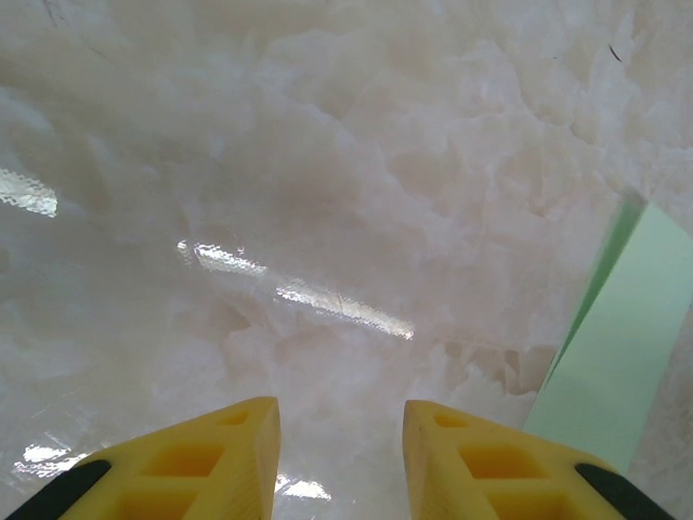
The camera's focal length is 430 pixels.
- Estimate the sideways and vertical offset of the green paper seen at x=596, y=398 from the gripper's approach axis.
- 13.9cm to the right / 9.6cm down
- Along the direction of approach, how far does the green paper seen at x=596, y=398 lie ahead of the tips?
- 10.8cm
